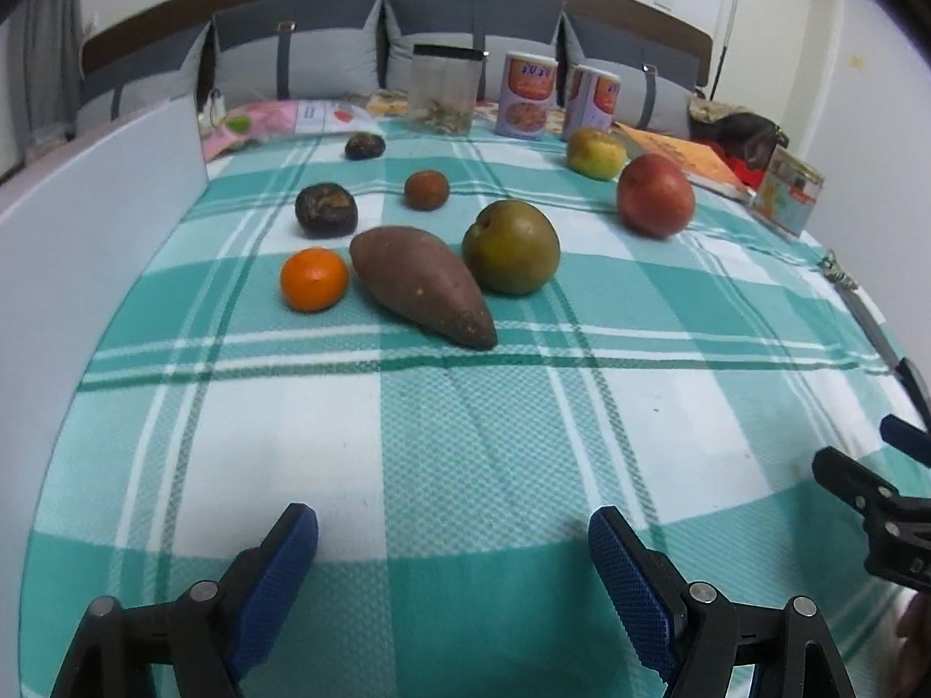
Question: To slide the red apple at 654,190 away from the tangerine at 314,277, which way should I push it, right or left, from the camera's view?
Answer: right

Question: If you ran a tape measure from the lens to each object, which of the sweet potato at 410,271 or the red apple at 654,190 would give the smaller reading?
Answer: the sweet potato

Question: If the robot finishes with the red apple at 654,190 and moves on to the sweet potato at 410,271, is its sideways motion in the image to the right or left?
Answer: left

